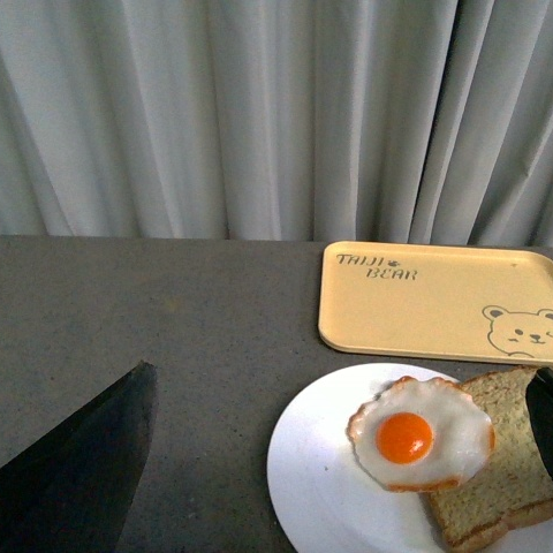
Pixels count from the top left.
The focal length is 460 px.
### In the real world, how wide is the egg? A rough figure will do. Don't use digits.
nine centimetres

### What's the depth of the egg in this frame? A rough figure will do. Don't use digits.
thirty-three centimetres

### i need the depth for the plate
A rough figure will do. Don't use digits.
thirty-five centimetres

